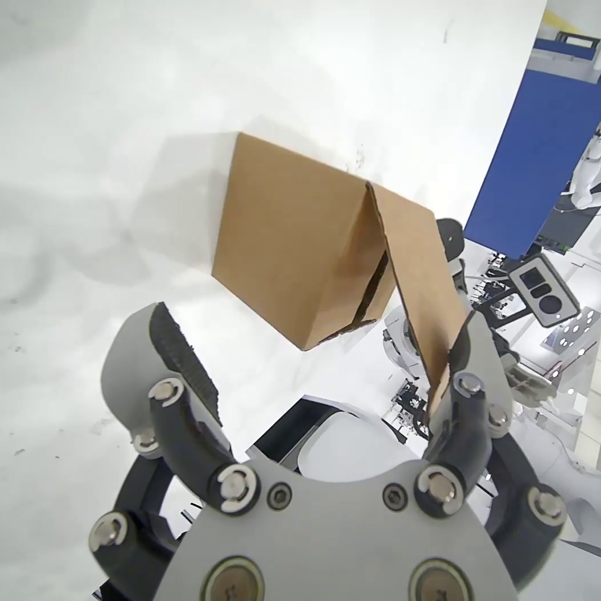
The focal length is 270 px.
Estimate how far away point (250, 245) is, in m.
0.14
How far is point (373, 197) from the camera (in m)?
0.11
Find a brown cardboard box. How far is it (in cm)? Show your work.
Location: (315, 245)
Endpoints: (305, 349), (368, 183)
Size in pixels = sqrt((368 - 305)^2 + (349 - 183)^2) = 178 px
Physical size ≈ 7.9 cm
Depth = focal length * physical size / size in pixels = 270 * 7.9 / 178 = 12.0 cm
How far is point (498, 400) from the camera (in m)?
0.08
